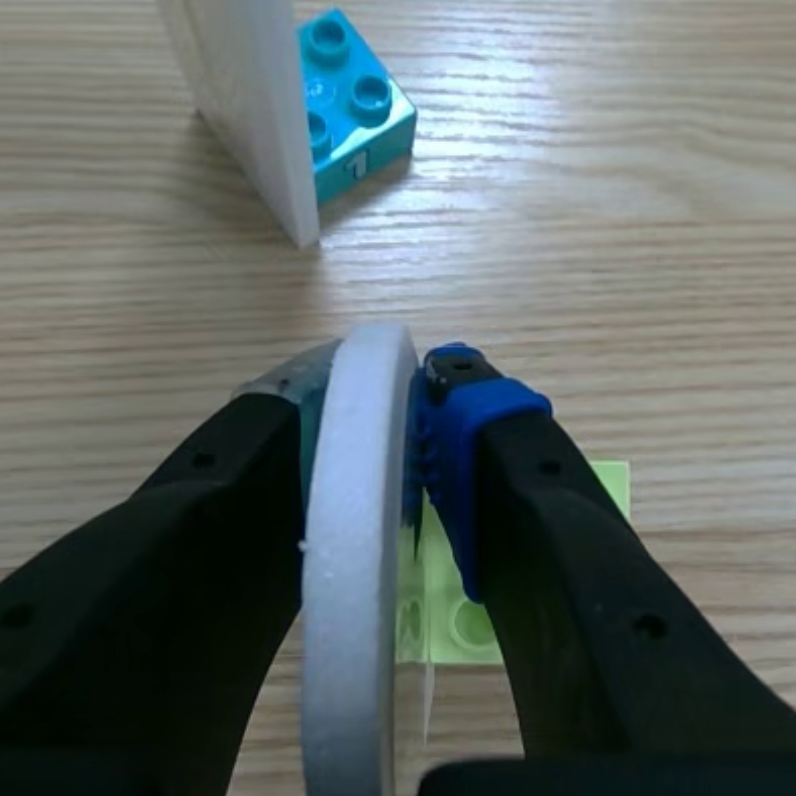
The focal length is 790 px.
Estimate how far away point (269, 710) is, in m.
0.180
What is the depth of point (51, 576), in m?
0.069
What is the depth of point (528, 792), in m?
0.044
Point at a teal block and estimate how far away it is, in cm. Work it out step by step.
Location: (362, 116)
Edge pixels: (350, 23), (368, 173)
Size in the image = √((368 - 350)² + (173 - 23)²) = 151 px
Physical size ≈ 3.6 cm
Depth = focal length × physical size / size in the image = 790 × 3.6 / 151 = 18.8 cm
